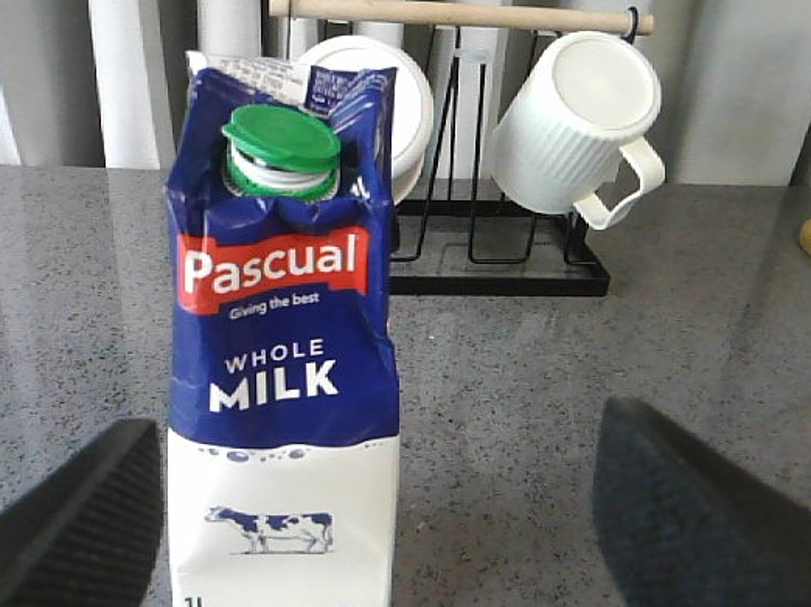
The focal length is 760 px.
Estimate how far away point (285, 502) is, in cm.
22.8
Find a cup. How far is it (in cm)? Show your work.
Position in the image: (588, 101)
Opposite edges: (542, 213), (642, 54)
Span in the image = sqrt((642 - 542)**2 + (213 - 54)**2) = 188 px
Real span ~ 11.5 cm
Depth = focal length * real span / span in the image = 760 * 11.5 / 188 = 46.5 cm
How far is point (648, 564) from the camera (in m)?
0.09
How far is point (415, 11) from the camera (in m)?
0.47
